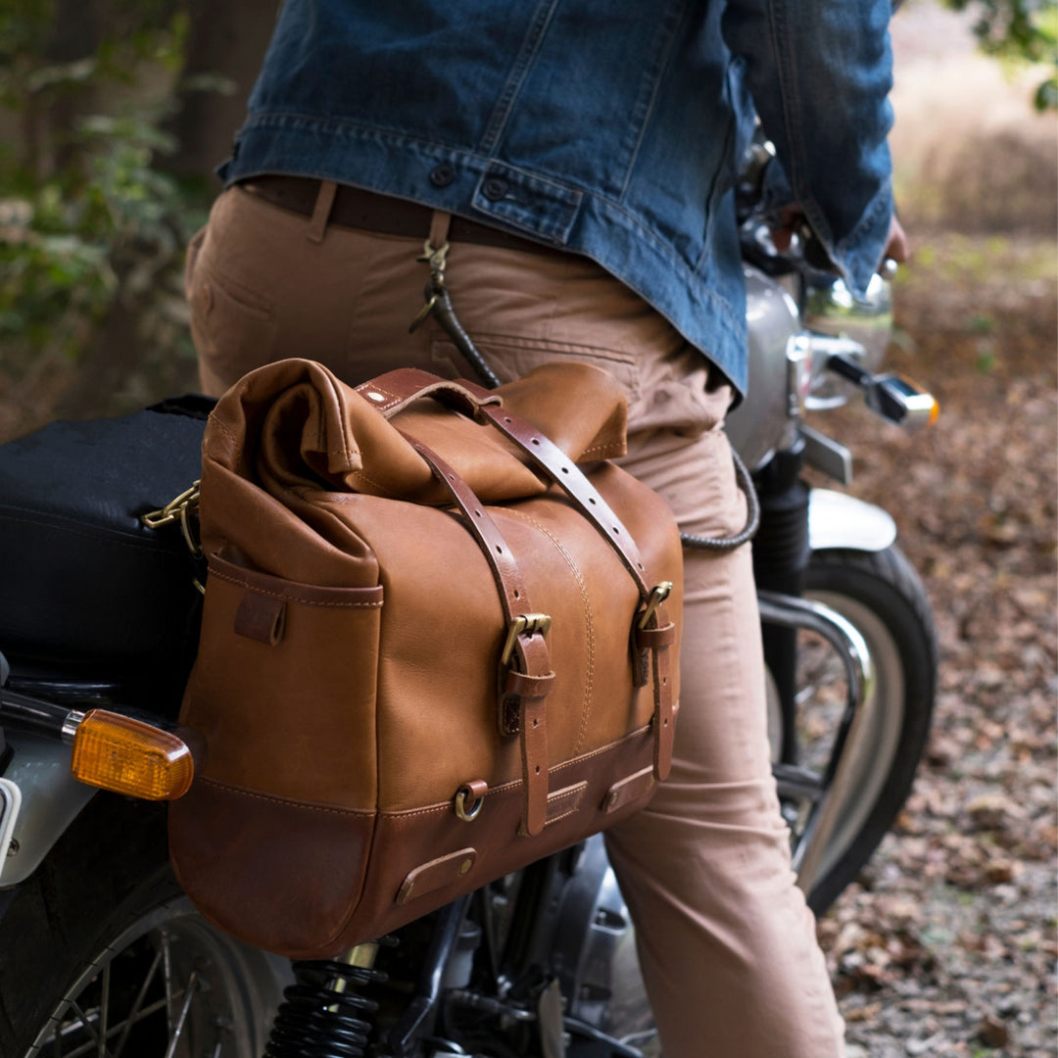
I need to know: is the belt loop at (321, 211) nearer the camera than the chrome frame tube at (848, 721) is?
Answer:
Yes
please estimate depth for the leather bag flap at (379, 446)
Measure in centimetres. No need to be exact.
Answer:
141 cm
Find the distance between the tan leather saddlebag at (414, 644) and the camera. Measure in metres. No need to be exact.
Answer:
1.39 m
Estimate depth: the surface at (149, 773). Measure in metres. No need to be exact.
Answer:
1.36 m
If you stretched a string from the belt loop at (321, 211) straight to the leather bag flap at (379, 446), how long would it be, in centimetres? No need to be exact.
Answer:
35 cm
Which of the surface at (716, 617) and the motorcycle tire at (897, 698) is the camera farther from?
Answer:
The motorcycle tire at (897, 698)
